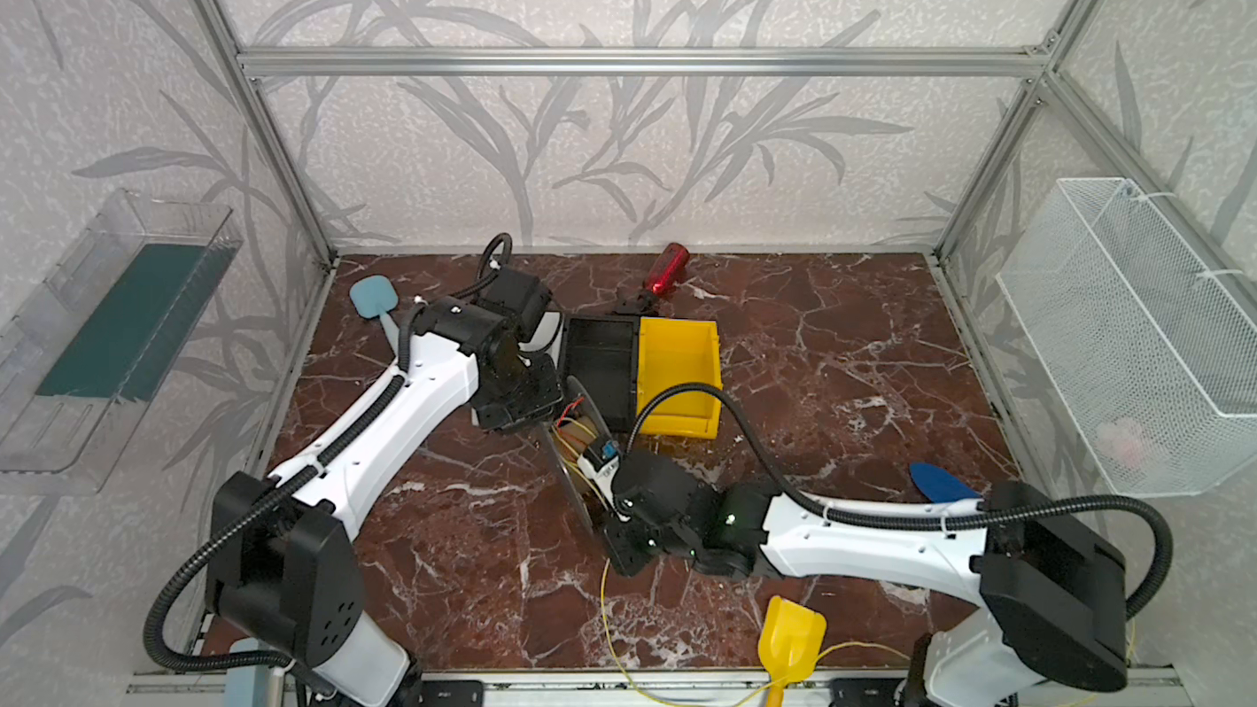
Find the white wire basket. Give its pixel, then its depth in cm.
(1174, 372), 63.5 cm
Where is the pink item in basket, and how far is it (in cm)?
(1123, 438), 74.4 cm
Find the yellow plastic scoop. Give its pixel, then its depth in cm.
(791, 633), 80.4 cm
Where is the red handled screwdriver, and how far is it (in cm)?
(671, 264), 116.8 cm
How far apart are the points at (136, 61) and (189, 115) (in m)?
0.11
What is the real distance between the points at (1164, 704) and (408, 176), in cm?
128.4
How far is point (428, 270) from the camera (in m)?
1.21
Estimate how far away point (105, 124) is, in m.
0.74
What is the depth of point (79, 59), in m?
0.70
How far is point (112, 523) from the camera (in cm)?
75.6
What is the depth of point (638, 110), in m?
1.06
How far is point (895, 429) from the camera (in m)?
1.00
